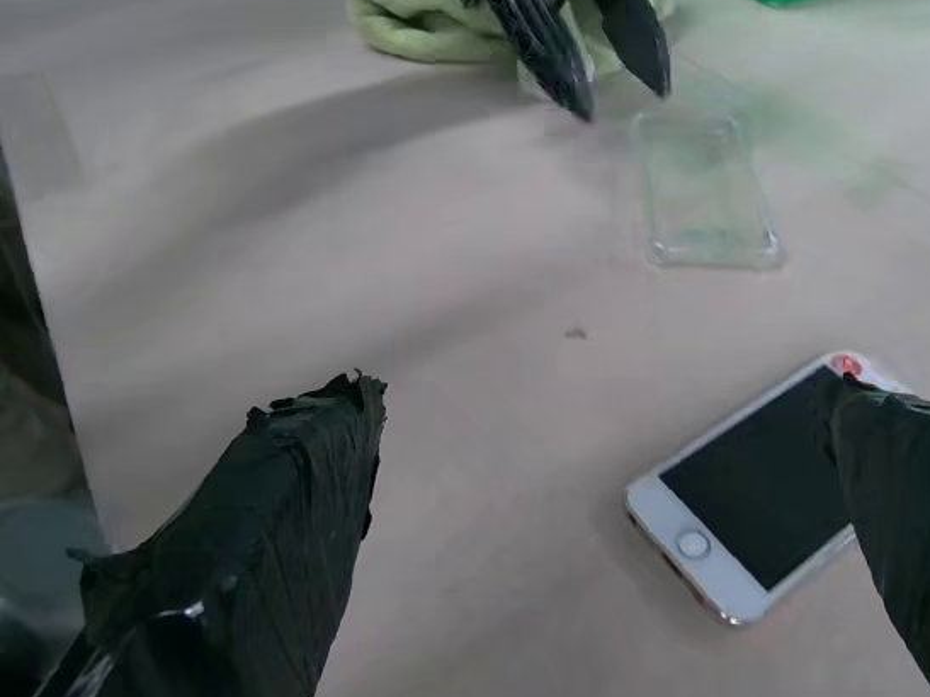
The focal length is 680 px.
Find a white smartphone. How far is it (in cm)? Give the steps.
Position in the image: (742, 510)
Edges: (734, 414), (844, 546)
Span in the image = sqrt((844 - 734)^2 + (546 - 414)^2) = 172 px
Physical span: about 5.3 cm
Distance from the camera = focal length * physical span / span in the image = 680 * 5.3 / 172 = 21.0 cm
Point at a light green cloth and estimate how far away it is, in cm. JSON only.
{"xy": [410, 14], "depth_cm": 38.5}
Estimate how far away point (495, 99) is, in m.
0.381
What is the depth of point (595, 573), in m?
0.198
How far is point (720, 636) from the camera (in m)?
0.185
